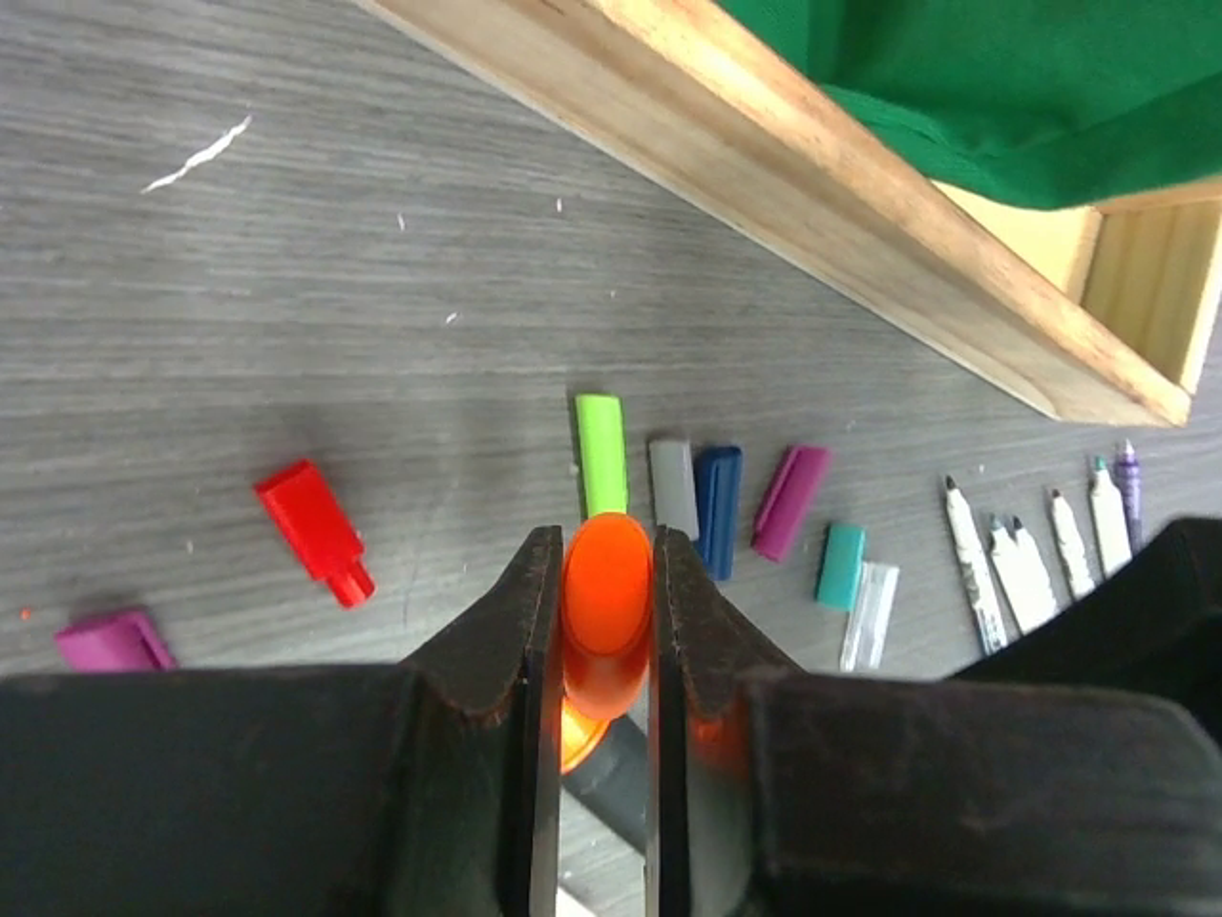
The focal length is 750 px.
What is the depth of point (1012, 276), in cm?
22.3
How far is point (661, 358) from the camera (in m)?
0.220
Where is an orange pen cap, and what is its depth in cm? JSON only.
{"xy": [611, 616], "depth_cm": 11.7}
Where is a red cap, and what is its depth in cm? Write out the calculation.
Pixel: (316, 530)
Edges: (279, 470), (362, 603)
Apparent span = √((362 - 279)² + (603 - 470)²) = 157 px
Real span ≈ 3.6 cm
Depth = focal length · real span / apparent span = 750 · 3.6 / 157 = 17.2 cm
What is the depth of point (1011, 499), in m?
0.342
